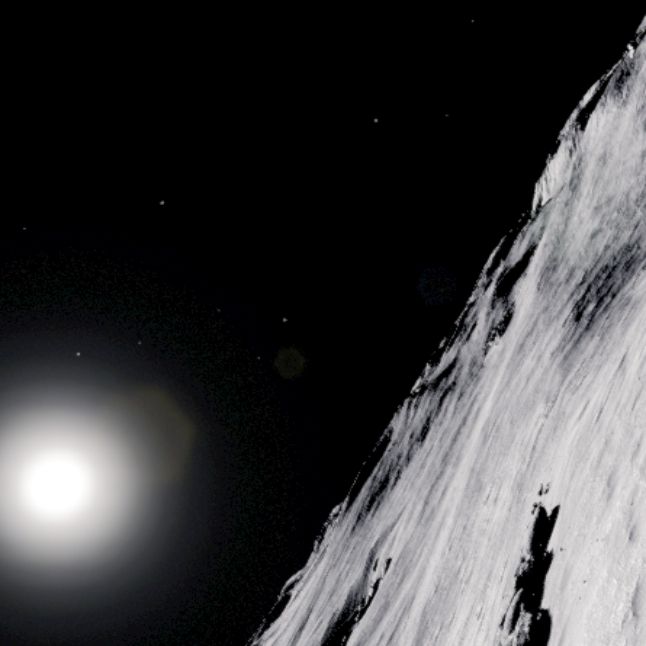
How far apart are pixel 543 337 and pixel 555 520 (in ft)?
127

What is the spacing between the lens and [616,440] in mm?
9799

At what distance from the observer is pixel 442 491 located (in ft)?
254

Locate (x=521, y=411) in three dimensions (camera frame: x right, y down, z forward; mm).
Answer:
(15598, 6873, 34669)

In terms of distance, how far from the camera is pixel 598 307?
3089 cm

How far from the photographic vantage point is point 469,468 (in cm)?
4984

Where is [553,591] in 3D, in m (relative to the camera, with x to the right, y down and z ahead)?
(4.90, 5.63, 9.31)

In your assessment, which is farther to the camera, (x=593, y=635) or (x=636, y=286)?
(x=636, y=286)

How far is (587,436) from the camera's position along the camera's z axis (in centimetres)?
1347

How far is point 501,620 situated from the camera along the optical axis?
1181 cm

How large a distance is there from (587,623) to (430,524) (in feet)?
230

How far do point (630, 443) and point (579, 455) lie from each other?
4939mm

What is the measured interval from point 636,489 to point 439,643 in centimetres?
2797

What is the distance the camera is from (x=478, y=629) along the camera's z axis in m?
21.7

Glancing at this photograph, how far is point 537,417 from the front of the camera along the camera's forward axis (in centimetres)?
2779

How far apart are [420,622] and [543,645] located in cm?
3541

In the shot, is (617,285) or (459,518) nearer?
(617,285)

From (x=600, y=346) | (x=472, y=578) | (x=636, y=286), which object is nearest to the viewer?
(x=600, y=346)

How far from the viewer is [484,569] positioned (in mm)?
25246

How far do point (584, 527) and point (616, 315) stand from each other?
18373 mm

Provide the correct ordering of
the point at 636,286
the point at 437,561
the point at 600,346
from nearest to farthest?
the point at 600,346
the point at 636,286
the point at 437,561

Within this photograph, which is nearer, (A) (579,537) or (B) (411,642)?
(A) (579,537)

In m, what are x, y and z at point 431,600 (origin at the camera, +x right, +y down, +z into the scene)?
(9.24, 22.83, 37.23)
